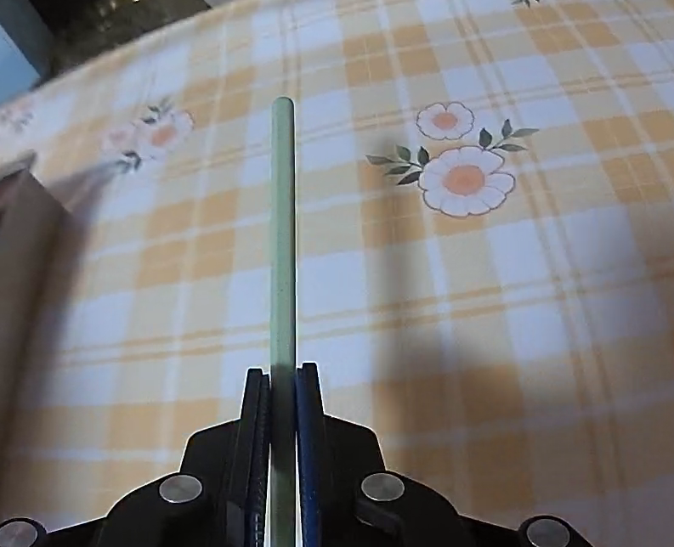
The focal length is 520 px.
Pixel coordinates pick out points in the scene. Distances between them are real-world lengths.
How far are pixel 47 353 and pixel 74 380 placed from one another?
0.087 feet

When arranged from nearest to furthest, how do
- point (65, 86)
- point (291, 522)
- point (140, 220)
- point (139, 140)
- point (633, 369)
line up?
point (291, 522), point (633, 369), point (140, 220), point (139, 140), point (65, 86)

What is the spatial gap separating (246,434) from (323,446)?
1.5 cm

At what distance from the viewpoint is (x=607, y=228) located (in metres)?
0.182

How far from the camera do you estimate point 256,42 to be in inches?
12.14

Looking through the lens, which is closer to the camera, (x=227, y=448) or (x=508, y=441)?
(x=227, y=448)

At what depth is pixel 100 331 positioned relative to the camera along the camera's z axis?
21.9 cm

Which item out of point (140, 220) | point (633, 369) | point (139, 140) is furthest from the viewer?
point (139, 140)

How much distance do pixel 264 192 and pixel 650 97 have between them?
0.194 meters

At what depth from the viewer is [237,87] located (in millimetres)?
294

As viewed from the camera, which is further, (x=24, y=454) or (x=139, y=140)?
(x=139, y=140)

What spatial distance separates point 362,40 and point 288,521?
0.261m

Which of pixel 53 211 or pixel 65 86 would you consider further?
pixel 65 86

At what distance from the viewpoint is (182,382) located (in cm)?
19.4

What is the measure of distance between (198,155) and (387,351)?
0.154 m

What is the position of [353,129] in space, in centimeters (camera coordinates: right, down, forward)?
(0.9, -6.9, 24.5)

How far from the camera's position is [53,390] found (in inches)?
8.17

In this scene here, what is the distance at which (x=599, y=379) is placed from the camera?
0.505 feet

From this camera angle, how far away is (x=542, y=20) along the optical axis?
0.259m

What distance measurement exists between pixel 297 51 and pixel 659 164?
0.692ft

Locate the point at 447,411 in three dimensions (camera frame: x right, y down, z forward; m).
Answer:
(0.036, 0.044, 0.163)

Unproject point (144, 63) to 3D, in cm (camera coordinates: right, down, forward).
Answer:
(-13.9, -15.5, 34.6)

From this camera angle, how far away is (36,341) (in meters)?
0.226
